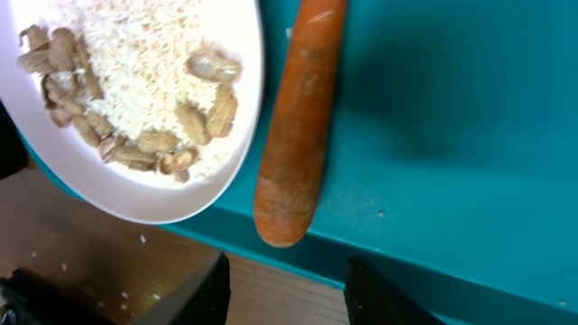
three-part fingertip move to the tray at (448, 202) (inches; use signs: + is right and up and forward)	3, 0, 1
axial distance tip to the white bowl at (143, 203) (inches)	3
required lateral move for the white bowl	left
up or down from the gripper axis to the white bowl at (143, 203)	down
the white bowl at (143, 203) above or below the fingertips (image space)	above
